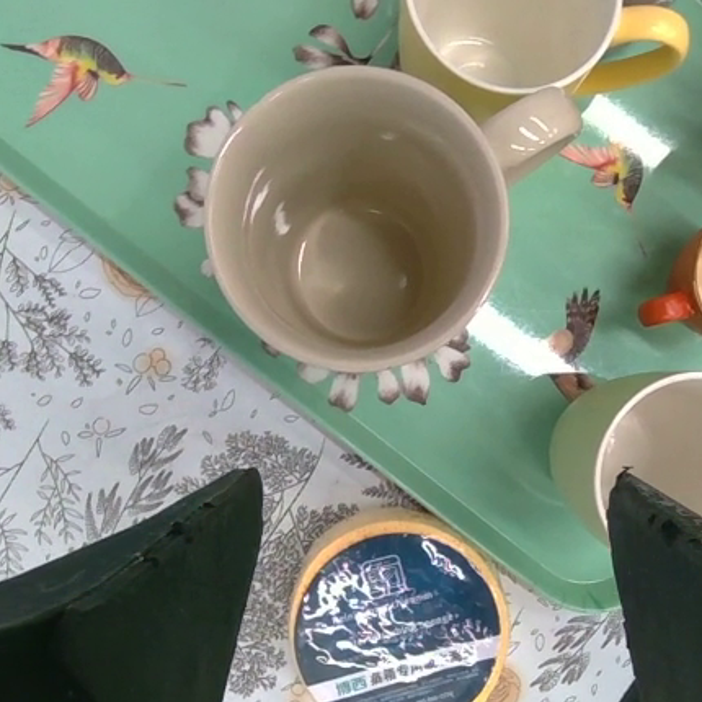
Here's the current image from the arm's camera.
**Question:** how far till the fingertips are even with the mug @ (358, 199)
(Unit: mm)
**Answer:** 197 millimetres ahead.

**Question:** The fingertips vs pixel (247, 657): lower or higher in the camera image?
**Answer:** The fingertips are higher in the camera image.

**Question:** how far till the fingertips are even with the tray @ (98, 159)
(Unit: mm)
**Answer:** 222 millimetres ahead.

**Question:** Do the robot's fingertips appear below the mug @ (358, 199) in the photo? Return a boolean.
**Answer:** True.

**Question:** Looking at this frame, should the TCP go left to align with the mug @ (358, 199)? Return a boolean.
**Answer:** True

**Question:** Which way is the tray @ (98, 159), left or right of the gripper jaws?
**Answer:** Left, I think.

